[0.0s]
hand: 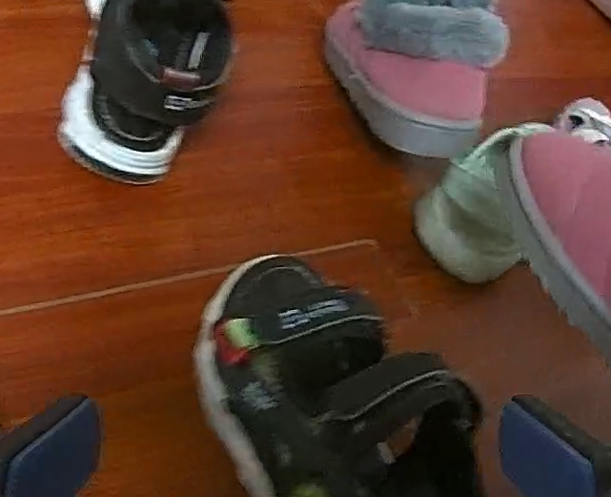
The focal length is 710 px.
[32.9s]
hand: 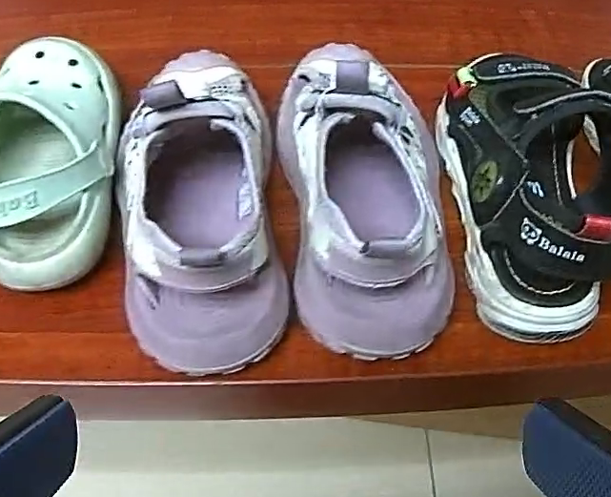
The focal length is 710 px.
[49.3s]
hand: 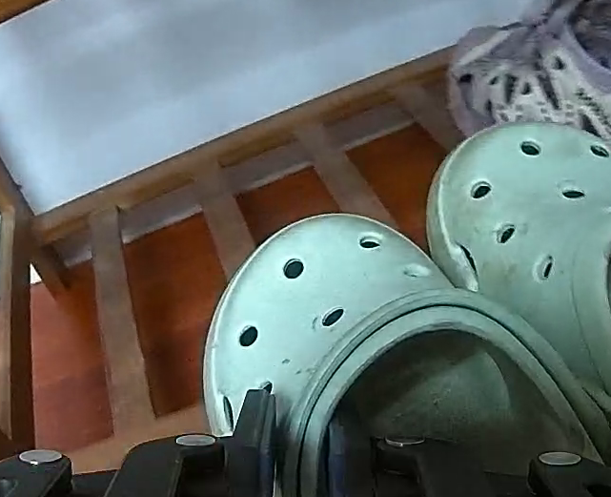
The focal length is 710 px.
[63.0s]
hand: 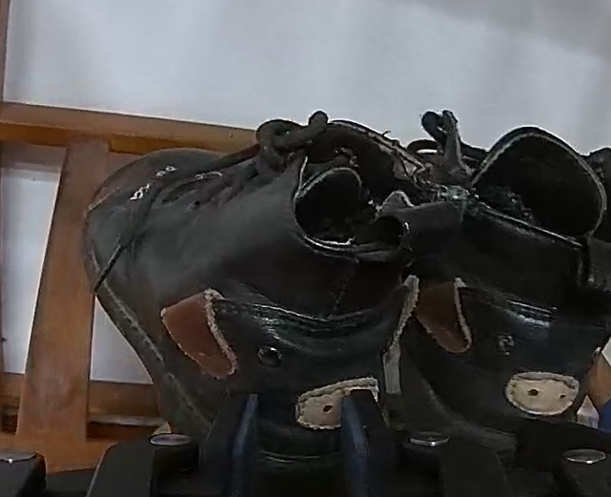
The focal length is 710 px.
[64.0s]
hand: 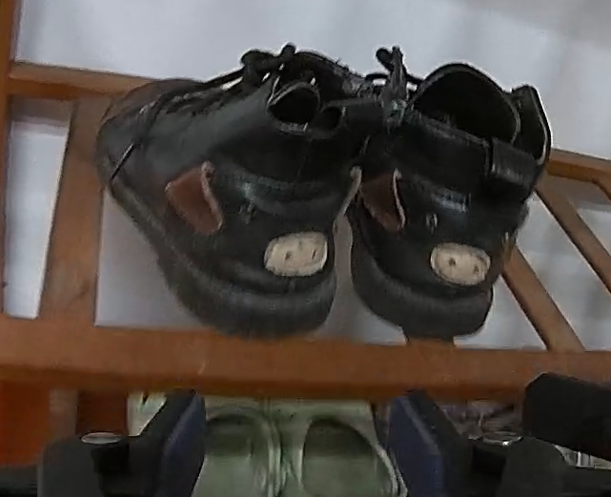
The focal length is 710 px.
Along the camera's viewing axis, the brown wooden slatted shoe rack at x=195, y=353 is 9 inches out.
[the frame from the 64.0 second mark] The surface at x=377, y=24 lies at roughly 16 inches from the camera.
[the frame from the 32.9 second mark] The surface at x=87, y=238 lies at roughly 14 inches from the camera.
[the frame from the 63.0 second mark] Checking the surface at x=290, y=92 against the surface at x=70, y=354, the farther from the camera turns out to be the surface at x=290, y=92.
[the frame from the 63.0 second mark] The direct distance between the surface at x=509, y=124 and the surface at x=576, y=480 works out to 14 inches.
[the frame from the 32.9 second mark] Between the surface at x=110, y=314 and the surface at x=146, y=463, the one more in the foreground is the surface at x=110, y=314.
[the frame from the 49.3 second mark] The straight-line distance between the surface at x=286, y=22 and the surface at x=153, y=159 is 5 inches.
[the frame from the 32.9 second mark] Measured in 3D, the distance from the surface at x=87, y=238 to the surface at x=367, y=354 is 6 inches.
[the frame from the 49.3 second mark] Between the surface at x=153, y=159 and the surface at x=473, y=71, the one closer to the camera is the surface at x=473, y=71.
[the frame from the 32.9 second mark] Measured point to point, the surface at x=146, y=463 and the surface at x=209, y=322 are 34 inches apart.
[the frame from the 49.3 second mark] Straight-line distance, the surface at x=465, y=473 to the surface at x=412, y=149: 16 inches.
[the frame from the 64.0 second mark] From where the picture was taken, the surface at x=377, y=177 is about 10 inches away.
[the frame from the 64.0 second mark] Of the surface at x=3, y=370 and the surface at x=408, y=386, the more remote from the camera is the surface at x=408, y=386.
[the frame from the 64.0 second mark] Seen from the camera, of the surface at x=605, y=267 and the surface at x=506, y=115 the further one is the surface at x=605, y=267.
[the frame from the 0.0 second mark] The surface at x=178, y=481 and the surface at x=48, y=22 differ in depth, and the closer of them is the surface at x=178, y=481.
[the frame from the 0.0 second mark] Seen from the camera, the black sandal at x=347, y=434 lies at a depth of 11 inches.
